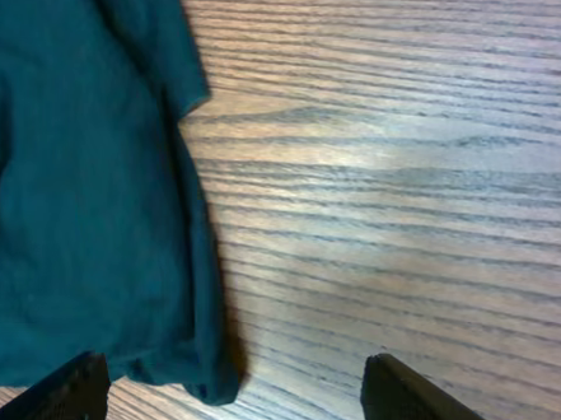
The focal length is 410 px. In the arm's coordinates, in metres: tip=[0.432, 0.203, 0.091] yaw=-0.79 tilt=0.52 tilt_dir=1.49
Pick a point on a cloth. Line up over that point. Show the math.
Cloth: pixel (32, 89)
Spot straight below the gripper: (311, 293)
Gap right in the image ≈ -0.145 m
Gap up in the image ≈ 0.100 m
Image right, in the arm's axes = (cos(yaw), sin(yaw)) = (cos(-0.79), sin(-0.79)) = (0.704, -0.710)
Image up, in the arm's axes = (-sin(yaw), cos(yaw)) = (0.710, 0.704)
Move = gap right × image right + gap up × image up = -0.145 × (0.704, -0.710) + 0.100 × (0.710, 0.704) = (-0.031, 0.173) m
Target = tip + move = (0.432, 0.203) + (-0.031, 0.173) = (0.401, 0.376) m
Length of the move = √((-0.031)² + 0.173²) = 0.176 m
Lined up to begin with (within 0.02 m)? 0.176 ≥ 0.02, so no
